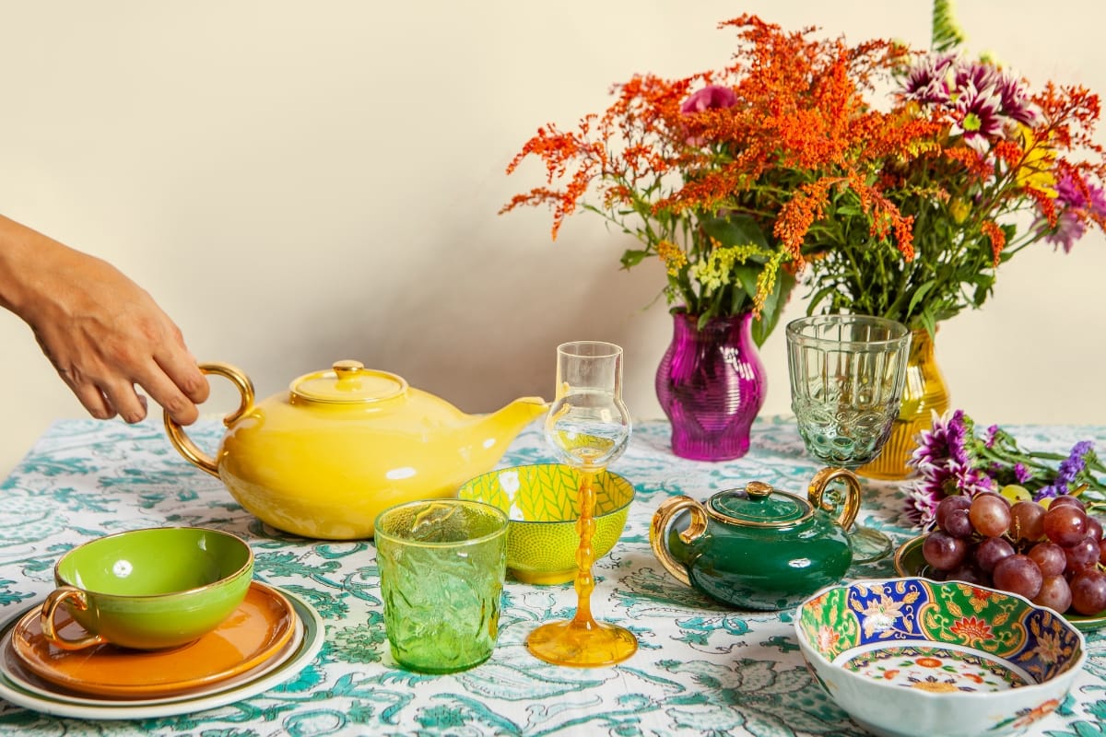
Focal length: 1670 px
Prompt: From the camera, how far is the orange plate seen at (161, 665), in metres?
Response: 0.983 m

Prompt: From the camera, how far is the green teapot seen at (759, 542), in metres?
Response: 1.077 m

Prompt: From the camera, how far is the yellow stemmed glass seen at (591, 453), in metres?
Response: 1.044 m

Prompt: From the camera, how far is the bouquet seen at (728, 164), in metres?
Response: 1.299 m

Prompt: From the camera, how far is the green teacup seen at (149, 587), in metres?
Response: 1.043 m

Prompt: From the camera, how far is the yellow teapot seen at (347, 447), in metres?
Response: 1.193 m

